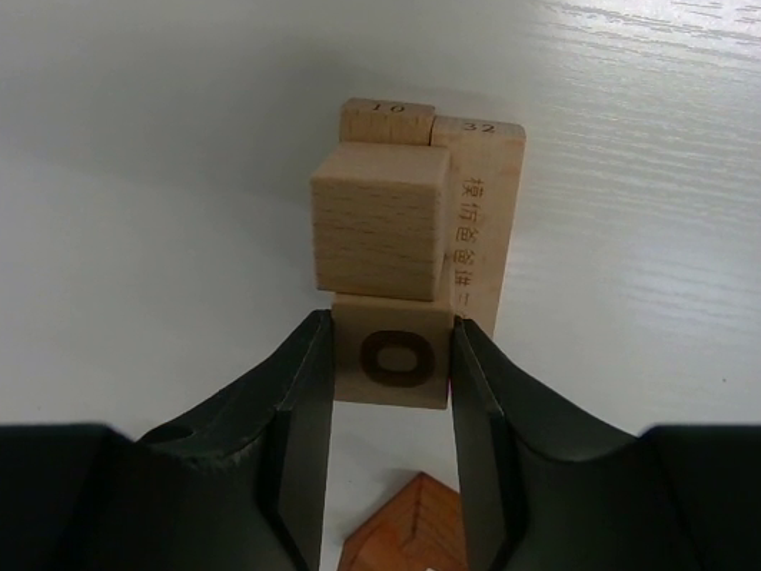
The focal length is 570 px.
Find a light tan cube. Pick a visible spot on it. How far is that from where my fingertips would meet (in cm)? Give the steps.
Where the fingertips would meet: pixel (390, 327), depth ≈ 14.9 cm
Light tan cube: pixel (379, 195), depth ≈ 12.5 cm
Ahead = object depth - fingertip depth = 12.5 - 14.9 = -2.4 cm
Right of the fingertips ≈ -0.2 cm
Down from the fingertips ≈ -3.3 cm
Distance = √(ahead² + right² + down²) = √((-2.4)² + (-0.2)² + (-3.3)²) = 4.1 cm
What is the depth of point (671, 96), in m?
0.15
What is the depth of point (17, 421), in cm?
24.2
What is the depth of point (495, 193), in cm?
15.3
